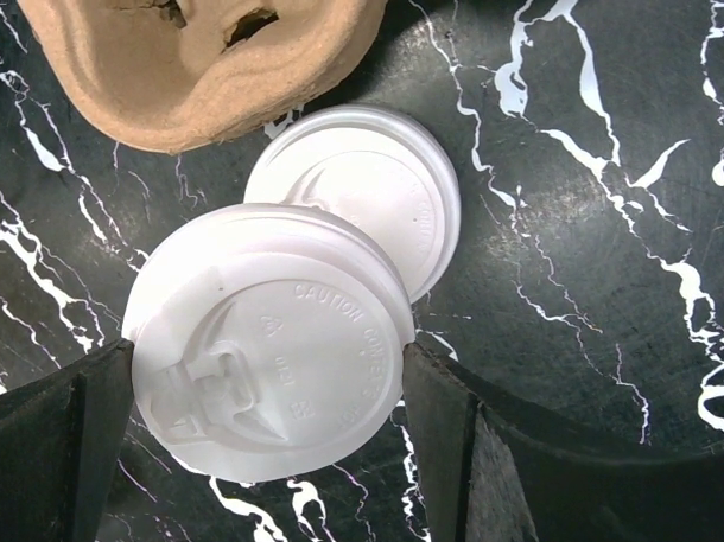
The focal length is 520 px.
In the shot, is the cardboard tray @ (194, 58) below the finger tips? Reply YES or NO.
NO
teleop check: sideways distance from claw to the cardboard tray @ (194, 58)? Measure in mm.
left: 28 mm
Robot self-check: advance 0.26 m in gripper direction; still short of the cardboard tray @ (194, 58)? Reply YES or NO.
NO
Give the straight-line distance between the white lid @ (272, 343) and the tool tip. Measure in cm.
0.9 cm
